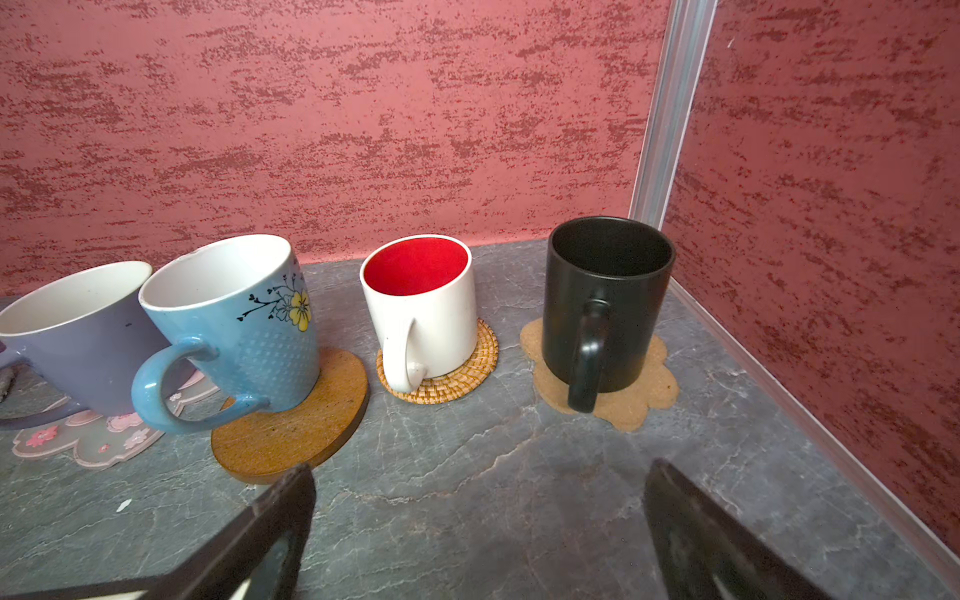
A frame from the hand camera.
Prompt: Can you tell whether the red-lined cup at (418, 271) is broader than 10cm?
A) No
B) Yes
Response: A)

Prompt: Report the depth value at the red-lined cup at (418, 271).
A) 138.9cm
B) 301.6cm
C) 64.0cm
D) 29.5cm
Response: D)

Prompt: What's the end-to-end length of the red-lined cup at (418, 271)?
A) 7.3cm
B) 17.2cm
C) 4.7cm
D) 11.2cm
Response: D)

